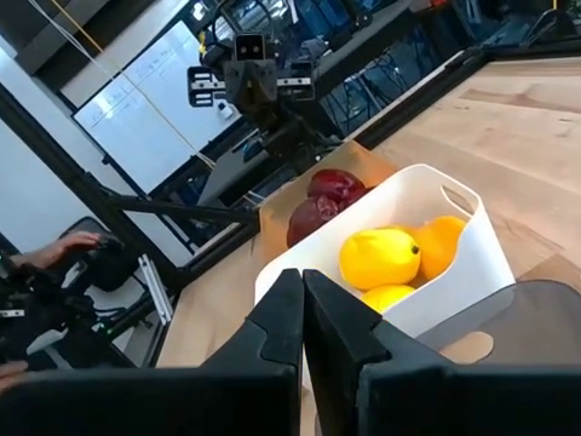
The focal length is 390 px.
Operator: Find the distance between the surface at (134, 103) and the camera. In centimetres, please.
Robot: 338.0
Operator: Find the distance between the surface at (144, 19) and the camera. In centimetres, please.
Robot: 338.7
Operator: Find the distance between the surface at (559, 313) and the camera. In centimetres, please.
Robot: 21.0
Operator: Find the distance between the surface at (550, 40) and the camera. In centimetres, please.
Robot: 58.3
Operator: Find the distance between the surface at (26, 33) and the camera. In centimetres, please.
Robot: 326.7
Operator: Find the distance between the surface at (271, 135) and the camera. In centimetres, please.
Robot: 70.8
